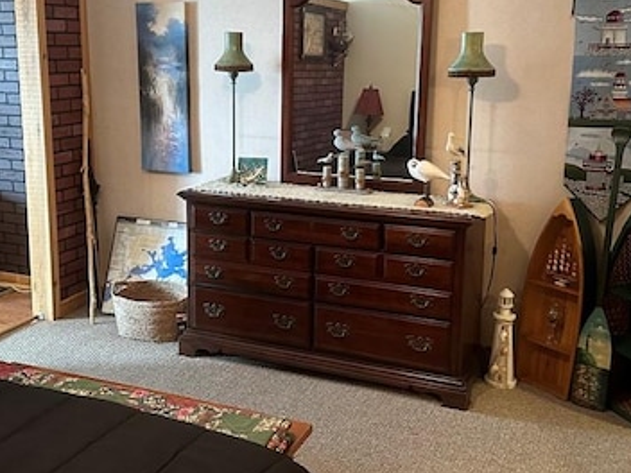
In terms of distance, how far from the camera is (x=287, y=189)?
3.71 m

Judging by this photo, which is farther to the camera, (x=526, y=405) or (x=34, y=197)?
(x=34, y=197)

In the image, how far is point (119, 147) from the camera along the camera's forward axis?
4302 mm

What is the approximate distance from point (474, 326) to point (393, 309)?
1.43 feet

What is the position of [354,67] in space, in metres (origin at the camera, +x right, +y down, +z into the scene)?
(0.18, -0.82, 3.65)

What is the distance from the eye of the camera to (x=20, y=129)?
4.48m

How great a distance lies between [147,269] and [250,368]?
3.26ft

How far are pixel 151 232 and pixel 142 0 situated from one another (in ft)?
4.24

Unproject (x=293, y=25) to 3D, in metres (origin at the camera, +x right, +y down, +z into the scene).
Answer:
(-0.11, -1.05, 3.70)

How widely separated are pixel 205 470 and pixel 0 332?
2.73 meters

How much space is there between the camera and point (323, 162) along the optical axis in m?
3.79

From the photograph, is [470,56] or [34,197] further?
[34,197]

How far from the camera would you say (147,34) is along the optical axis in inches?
159

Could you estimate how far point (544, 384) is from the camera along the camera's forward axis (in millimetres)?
3500

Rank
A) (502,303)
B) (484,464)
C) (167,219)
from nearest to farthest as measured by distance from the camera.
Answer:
(484,464)
(502,303)
(167,219)

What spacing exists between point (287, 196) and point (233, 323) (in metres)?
0.68

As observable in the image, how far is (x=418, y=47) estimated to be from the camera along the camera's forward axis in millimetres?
3515

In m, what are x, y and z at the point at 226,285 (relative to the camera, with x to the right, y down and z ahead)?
(-0.43, 0.23, 3.63)

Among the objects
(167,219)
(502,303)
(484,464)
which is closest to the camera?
(484,464)

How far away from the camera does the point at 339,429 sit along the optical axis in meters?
3.10

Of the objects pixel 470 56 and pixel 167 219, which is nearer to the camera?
pixel 470 56

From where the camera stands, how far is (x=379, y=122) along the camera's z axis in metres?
3.64

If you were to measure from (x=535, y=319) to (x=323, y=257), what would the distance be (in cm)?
100
